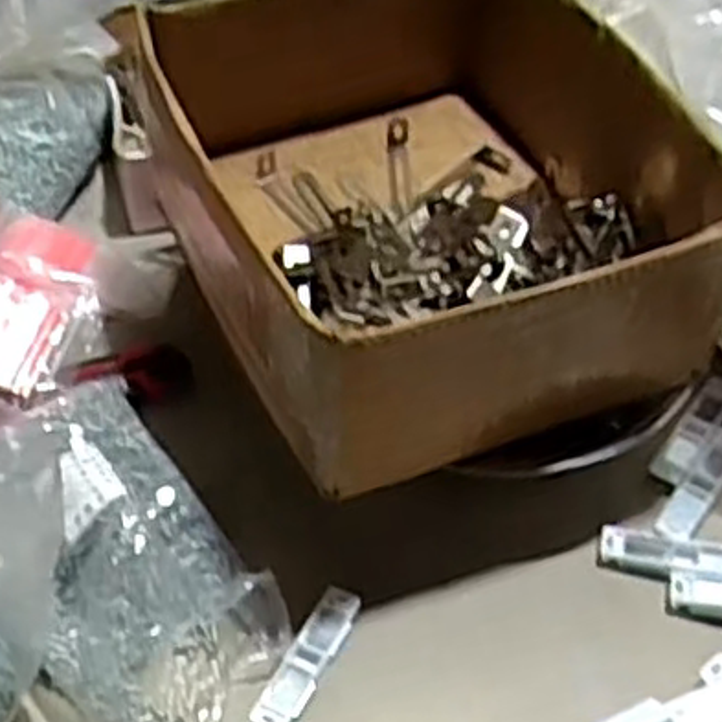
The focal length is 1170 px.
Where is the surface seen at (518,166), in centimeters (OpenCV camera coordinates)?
(10.2, -12.6, 79.2)

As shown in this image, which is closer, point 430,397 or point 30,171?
point 430,397

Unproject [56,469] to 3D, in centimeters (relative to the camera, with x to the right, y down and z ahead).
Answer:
(-16.8, 5.9, 63.0)

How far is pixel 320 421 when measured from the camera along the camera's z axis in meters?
0.584

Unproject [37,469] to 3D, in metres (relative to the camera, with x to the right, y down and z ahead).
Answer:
(-0.180, 0.060, 0.635)

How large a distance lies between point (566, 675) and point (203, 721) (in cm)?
20.0

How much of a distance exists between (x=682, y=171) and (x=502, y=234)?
3.97 inches

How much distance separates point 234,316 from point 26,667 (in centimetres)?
21.9

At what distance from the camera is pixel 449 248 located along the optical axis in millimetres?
708

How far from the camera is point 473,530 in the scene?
67.1 centimetres

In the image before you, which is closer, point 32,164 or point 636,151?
point 636,151

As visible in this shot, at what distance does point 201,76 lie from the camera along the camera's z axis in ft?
2.419

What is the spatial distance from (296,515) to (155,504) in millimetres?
85

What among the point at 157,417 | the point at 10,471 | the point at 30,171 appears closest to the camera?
the point at 10,471

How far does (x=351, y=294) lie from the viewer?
673 millimetres

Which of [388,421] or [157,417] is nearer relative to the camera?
[388,421]

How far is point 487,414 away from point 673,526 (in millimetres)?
154

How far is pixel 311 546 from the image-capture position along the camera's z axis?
668 millimetres

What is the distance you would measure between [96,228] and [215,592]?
342 millimetres

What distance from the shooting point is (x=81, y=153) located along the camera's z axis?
874 mm

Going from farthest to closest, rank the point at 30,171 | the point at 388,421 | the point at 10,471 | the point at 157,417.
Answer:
the point at 30,171, the point at 157,417, the point at 10,471, the point at 388,421

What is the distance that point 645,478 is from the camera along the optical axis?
0.713m

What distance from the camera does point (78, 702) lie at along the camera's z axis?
59.9 centimetres
